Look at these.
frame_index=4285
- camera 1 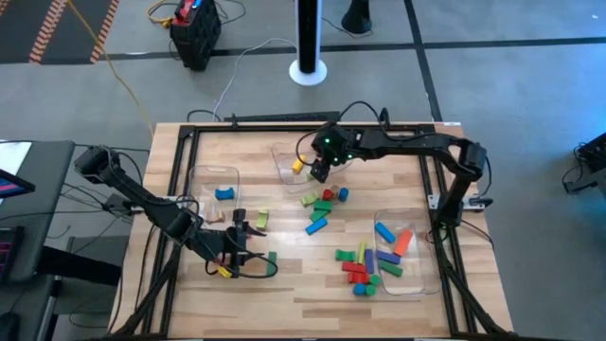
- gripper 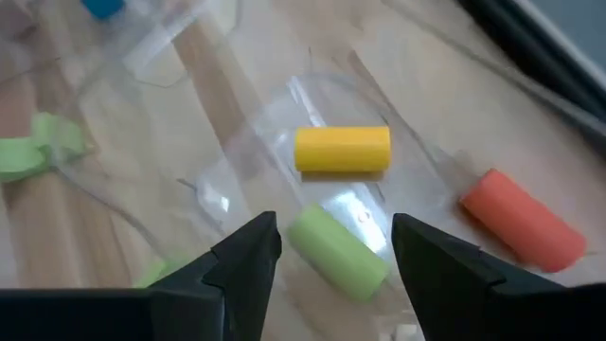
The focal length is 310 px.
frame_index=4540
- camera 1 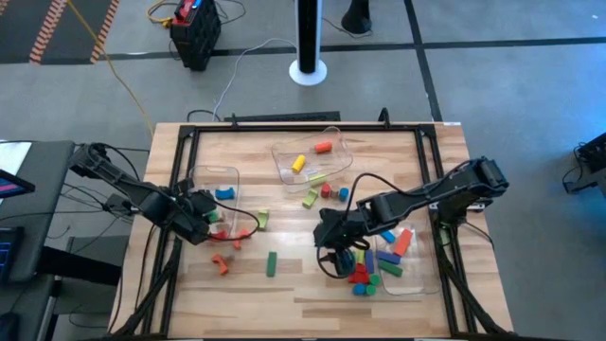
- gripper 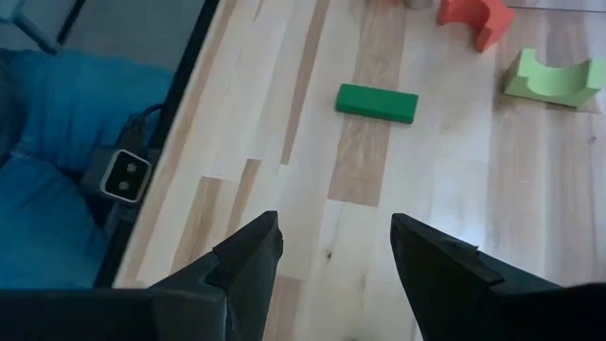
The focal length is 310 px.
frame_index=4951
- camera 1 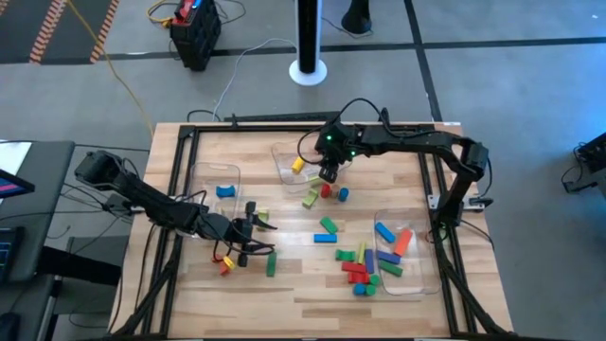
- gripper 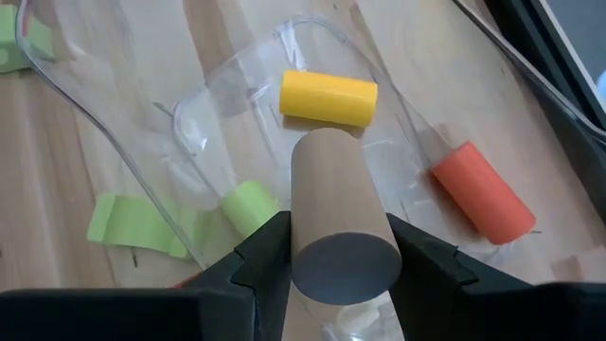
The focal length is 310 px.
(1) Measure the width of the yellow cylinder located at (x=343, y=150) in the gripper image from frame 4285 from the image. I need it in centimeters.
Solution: 2.9 cm
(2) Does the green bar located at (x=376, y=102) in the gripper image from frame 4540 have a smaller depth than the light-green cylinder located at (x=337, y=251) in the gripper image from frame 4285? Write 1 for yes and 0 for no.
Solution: 0
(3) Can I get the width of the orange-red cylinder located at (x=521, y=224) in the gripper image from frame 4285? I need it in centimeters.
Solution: 3.3 cm
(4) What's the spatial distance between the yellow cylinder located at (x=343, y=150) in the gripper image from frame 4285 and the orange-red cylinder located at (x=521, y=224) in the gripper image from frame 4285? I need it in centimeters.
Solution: 11.4 cm
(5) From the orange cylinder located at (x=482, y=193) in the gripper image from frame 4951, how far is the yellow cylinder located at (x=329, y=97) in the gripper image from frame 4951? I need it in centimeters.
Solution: 10.9 cm
